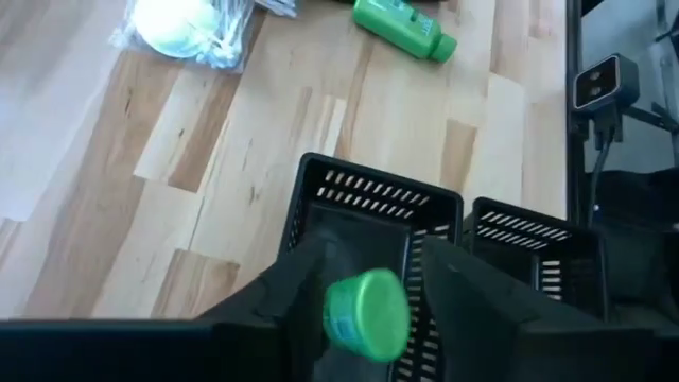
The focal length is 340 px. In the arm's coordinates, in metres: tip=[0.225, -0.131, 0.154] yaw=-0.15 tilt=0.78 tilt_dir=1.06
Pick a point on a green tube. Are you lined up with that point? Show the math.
Green tube: at (385, 16)
Spot straight below the gripper: (283, 294)
Error right in the picture ≈ 0.073 m
Error up in the picture ≈ 0.252 m
Picture right, in the arm's axes = (cos(yaw), sin(yaw)) = (cos(-0.15), sin(-0.15)) = (0.989, -0.149)
Picture up, in the arm's axes = (-sin(yaw), cos(yaw)) = (0.149, 0.989)
Move = error right × picture right + error up × picture up = 0.073 × (0.989, -0.149) + 0.252 × (0.149, 0.989) = (0.110, 0.238) m
New position = tip + move = (0.225, -0.131) + (0.110, 0.238) = (0.335, 0.107) m
Length of the move = √(0.110² + 0.238²) = 0.262 m
Lined up (within 0.02 m)? 0.262 ≥ 0.02, so no
